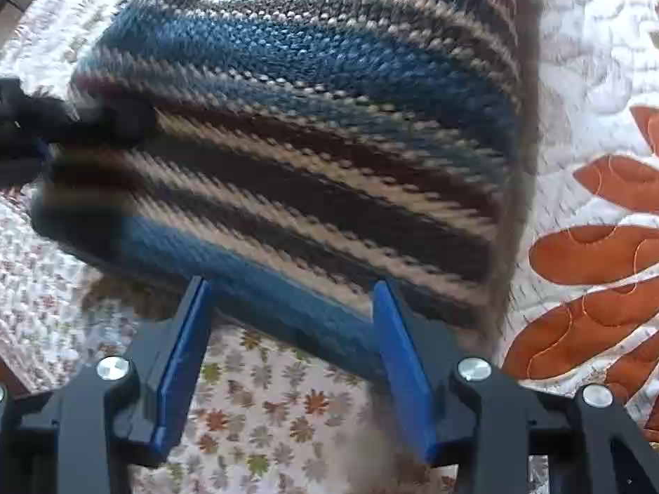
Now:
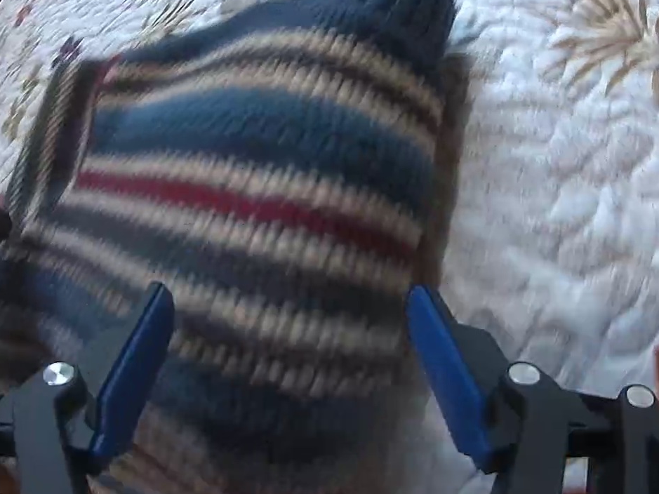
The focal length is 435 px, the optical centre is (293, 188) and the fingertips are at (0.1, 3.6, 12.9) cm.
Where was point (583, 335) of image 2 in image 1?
[567, 97]
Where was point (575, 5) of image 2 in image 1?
out of view
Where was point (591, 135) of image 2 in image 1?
out of view
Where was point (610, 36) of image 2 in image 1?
out of view
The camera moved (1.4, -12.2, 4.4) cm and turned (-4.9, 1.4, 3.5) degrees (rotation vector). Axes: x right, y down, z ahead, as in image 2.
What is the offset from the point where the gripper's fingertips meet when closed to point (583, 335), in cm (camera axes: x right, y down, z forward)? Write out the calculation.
Same point in image 1: (567, 97)
Lens distortion: too large to triangulate
Depth by eye ≈ 13.2 cm
Right of the camera ≈ 11.1 cm
Down from the camera ≈ 5.6 cm
Offset = (right, down, depth) − fingertips = (11.1, 5.6, 13.2) − (0.1, 3.6, 12.9) = (11.0, 2.0, 0.3) cm
If I closed now, would that point be between the fingertips? no
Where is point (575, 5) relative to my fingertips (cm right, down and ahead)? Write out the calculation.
Same point in image 1: out of view, so can't triangulate
Depth by eye ≈ 17.1 cm
Right of the camera ≈ 14.2 cm
Down from the camera ≈ -9.3 cm
Offset = (right, down, depth) − fingertips = (14.2, -9.3, 17.1) − (0.1, 3.6, 12.9) = (14.1, -12.9, 4.2) cm
If I closed now, would that point be between the fingertips? no
